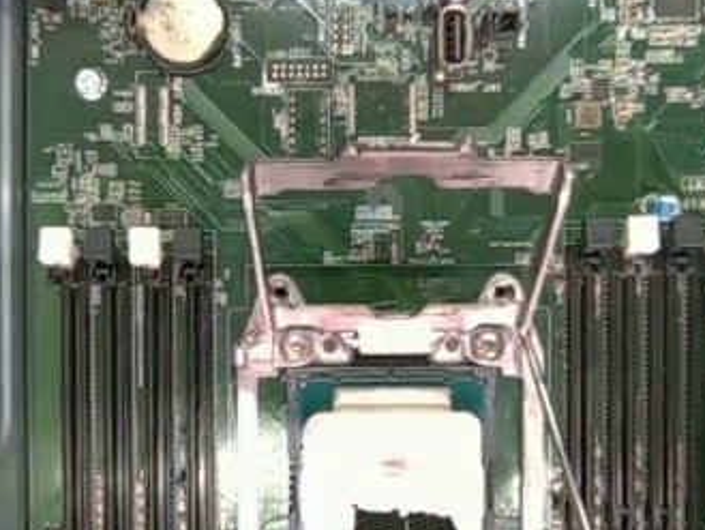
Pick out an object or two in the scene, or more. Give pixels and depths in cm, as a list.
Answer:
- motherboard (701, 108): 21.6 cm

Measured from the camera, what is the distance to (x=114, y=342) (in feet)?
0.701

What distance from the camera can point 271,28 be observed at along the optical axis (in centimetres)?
21.3

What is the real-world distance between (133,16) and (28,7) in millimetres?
30

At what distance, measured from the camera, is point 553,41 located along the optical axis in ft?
0.704

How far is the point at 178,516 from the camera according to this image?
21.8cm

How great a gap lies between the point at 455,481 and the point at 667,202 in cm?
8.6

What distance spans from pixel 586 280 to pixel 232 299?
0.089 metres

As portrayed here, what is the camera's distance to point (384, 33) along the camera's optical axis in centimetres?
21.4

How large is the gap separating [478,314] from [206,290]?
6.9 centimetres

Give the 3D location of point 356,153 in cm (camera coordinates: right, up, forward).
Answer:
(0.1, 2.7, 20.5)

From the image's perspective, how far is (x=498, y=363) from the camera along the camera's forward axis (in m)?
0.214

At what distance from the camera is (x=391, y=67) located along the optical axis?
0.214 meters

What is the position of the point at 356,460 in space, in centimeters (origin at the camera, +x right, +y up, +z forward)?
(0.1, -4.7, 21.0)

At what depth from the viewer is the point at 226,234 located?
0.216 metres
